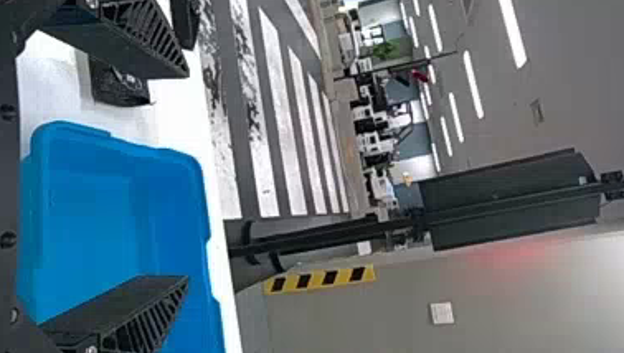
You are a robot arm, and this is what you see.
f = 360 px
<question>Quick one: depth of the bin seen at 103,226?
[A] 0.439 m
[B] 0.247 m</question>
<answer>[A]</answer>
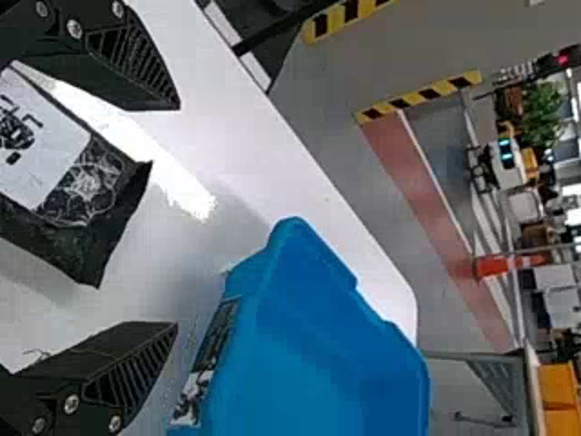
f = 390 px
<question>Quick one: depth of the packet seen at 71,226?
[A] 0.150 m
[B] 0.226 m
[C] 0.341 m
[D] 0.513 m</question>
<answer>[B]</answer>
